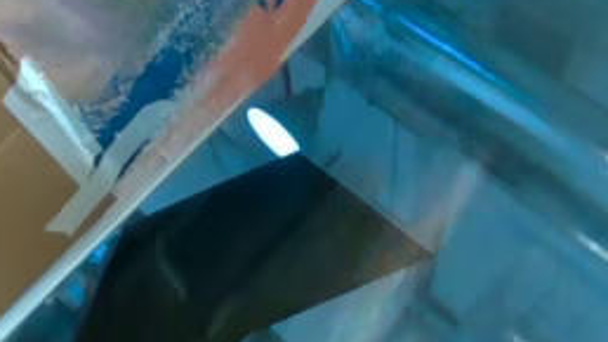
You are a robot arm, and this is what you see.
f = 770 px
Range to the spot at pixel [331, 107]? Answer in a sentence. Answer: The spot at pixel [331, 107] is at a depth of 40.6 in.
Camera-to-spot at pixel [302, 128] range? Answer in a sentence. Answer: In camera coordinates, the spot at pixel [302, 128] has a depth of 39.9 in.
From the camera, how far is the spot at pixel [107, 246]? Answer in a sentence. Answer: The distance from the camera to the spot at pixel [107, 246] is 36.3 in.
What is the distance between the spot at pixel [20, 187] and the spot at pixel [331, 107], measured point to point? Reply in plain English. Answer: Straight-line distance, the spot at pixel [20, 187] to the spot at pixel [331, 107]: 17.6 in.
